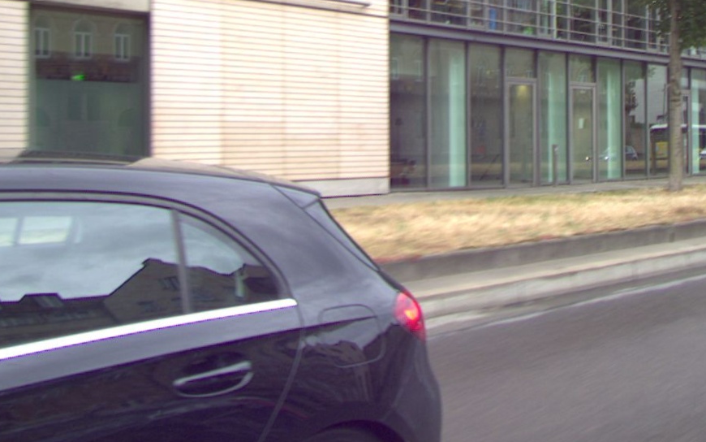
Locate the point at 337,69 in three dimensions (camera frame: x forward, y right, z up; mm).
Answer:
(17792, -339, 3251)

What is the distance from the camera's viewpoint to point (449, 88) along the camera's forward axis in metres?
21.4

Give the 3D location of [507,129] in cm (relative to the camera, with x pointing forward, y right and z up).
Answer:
(2218, 429, 245)

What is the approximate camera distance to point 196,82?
51.3 ft

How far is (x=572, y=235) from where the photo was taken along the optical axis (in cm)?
849

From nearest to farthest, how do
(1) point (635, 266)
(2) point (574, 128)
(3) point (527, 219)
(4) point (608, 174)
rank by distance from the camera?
1. (1) point (635, 266)
2. (3) point (527, 219)
3. (2) point (574, 128)
4. (4) point (608, 174)

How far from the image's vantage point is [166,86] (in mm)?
15244

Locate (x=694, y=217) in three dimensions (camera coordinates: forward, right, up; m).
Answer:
(10.17, 4.31, 0.04)

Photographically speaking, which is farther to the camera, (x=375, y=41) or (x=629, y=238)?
(x=375, y=41)

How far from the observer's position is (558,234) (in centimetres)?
839

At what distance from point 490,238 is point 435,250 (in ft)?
2.87

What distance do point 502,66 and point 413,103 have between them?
3.01 m

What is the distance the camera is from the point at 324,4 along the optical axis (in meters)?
17.4

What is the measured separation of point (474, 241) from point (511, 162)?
19.7 metres

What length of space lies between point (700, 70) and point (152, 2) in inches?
883

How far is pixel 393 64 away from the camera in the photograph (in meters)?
21.1

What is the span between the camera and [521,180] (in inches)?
887

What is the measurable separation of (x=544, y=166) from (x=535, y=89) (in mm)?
2914

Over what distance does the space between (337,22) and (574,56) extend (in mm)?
9924

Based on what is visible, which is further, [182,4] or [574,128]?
[574,128]

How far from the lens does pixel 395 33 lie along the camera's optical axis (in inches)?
772

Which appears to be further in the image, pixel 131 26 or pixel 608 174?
pixel 608 174

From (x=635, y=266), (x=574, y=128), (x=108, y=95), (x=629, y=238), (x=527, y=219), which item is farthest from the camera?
(x=574, y=128)
